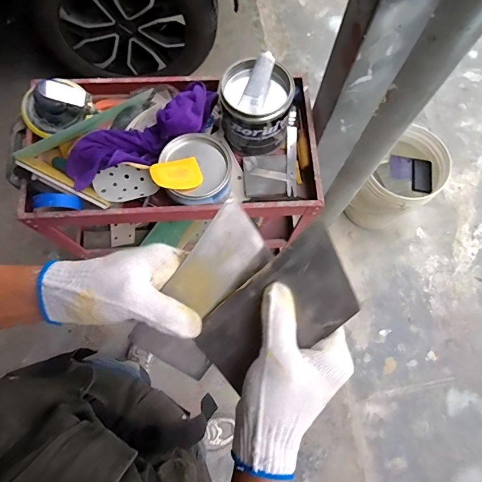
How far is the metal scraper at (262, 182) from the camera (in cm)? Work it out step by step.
Edge pixels: (264, 155), (264, 198)
True span ≈ 10.2 cm
Span in the image = 198 - 155 = 43 px
Focal length ≈ 370 px
Depth = focal length · true span / span in the image = 370 · 10.2 / 43 = 87.8 cm
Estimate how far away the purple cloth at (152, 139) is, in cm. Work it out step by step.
Edge pixels: (64, 172), (217, 97)
True span ≈ 37.5 cm
Span in the image = √((217 - 64)² + (172 - 97)²) = 170 px
Depth = focal length · true span / span in the image = 370 · 37.5 / 170 = 81.6 cm
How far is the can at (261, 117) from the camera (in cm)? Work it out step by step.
Edge pixels: (262, 53), (262, 154)
True span ≈ 22.9 cm
Span in the image = 154 - 53 = 101 px
Depth = focal length · true span / span in the image = 370 · 22.9 / 101 = 83.9 cm
